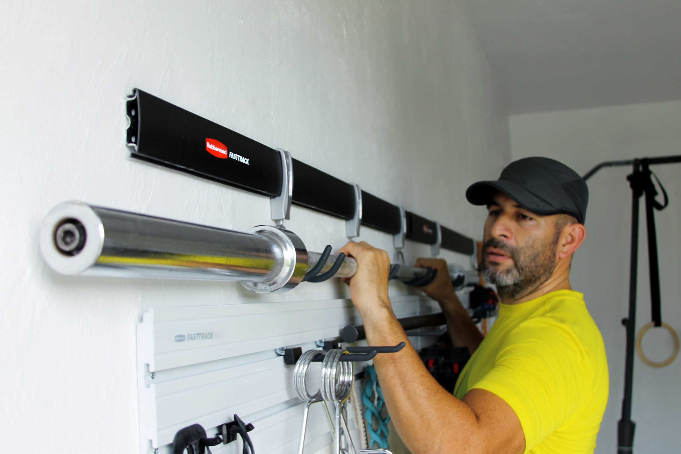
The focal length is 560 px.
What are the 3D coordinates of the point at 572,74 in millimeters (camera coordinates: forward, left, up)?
(3258, -1347, 883)

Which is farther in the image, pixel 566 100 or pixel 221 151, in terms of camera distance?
pixel 566 100

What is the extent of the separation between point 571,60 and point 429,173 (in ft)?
5.66

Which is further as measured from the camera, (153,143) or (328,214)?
(328,214)

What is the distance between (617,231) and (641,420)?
1234mm

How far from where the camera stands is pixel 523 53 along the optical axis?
9.60ft

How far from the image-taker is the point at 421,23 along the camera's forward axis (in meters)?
1.80

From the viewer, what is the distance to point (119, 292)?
1.86ft

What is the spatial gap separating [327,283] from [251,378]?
0.33 m

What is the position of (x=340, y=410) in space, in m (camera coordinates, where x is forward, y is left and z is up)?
(0.83, 0.00, -0.27)

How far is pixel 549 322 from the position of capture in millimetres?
1133

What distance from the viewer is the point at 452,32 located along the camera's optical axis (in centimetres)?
223

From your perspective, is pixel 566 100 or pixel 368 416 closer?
pixel 368 416

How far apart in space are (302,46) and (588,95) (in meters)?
3.20

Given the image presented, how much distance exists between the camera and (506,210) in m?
1.49

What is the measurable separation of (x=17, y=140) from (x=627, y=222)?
3991 mm

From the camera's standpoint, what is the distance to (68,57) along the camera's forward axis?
1.72 feet

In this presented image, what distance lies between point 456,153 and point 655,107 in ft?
8.00

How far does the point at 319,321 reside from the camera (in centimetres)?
95

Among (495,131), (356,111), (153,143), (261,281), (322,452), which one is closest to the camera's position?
(153,143)

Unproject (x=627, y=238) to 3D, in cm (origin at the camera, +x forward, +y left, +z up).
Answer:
(379, -194, -8)

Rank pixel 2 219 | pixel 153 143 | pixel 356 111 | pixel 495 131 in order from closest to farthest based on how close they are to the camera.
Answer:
pixel 2 219 → pixel 153 143 → pixel 356 111 → pixel 495 131

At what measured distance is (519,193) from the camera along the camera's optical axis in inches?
54.5
